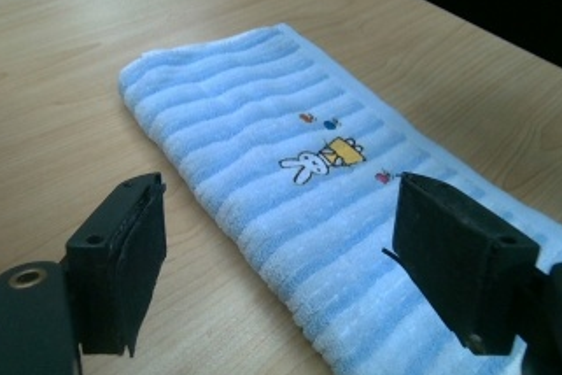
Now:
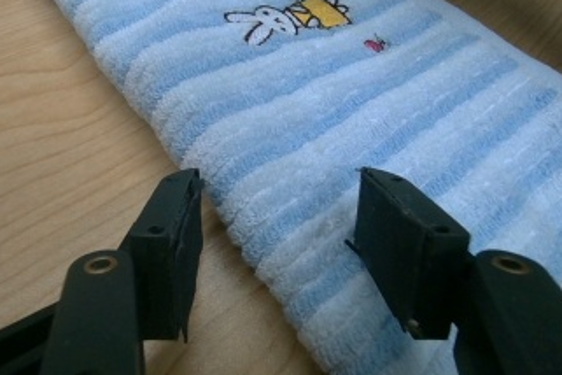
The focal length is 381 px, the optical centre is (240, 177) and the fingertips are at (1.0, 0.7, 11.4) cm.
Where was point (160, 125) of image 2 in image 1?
[244, 245]
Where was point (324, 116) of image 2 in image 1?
[350, 236]
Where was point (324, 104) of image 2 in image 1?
[350, 227]
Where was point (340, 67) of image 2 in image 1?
[359, 198]
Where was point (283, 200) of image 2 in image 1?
[329, 296]
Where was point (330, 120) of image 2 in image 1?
[354, 239]
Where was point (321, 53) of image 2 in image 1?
[345, 188]
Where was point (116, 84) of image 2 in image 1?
[210, 214]
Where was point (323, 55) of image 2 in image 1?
[347, 189]
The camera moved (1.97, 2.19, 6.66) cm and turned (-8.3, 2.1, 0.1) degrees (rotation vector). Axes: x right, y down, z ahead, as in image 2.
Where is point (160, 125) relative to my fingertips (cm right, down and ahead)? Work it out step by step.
Same point in image 1: (244, 245)
Lens distortion: small
Without the rotation = (244, 245) rotated by (8.3, -2.1, -0.1) degrees = (230, 189)
Disparity in x = 230 - 160 = 70 px
Pixels from centre = 230 - 240 = -10 px
Depth = (focal length × move right - pixels from centre × move ahead) / disparity = (381 × 1.97 - (-10) × 6.66) / 70 = (750.57 - (-66.6)) / 70 = 817.17 / 70 = 11.7 cm
Right of the camera = (x - centre x) × depth / focal length = (160 - 240) × 11.7 / 381 = -2.5 cm
Down from the camera = (y - centre y) × depth / focal length = (125 - 177) × 11.7 / 381 = -1.6 cm
From the fingertips = (right, down, depth) - fingertips = (-2.5, -1.6, 11.7) - (1.0, 0.7, 11.4) = (-3.5, -2.3, 0.3) cm
Between the fingers? no
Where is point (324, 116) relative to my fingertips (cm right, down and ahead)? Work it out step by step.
Same point in image 1: (350, 236)
Lens distortion: small
Without the rotation = (350, 236) rotated by (8.3, -2.1, -0.1) degrees = (334, 180)
Disparity in y = 180 - 116 = 64 px
Pixels from centre = 180 - 177 = 3 px
Depth = (focal length × move down - pixels from centre × move ahead) / disparity = (381 × 2.19 - 3 × 6.66) / 64 = (834.39 - 19.98) / 64 = 814.41 / 64 = 12.7 cm
Right of the camera = (x - centre x) × depth / focal length = (324 - 240) × 12.7 / 381 = 2.8 cm
Down from the camera = (y - centre y) × depth / focal length = (116 - 177) × 12.7 / 381 = -2.0 cm
From the fingertips = (right, down, depth) - fingertips = (2.8, -2.0, 12.7) - (1.0, 0.7, 11.4) = (1.8, -2.7, 1.3) cm
Between the fingers? no
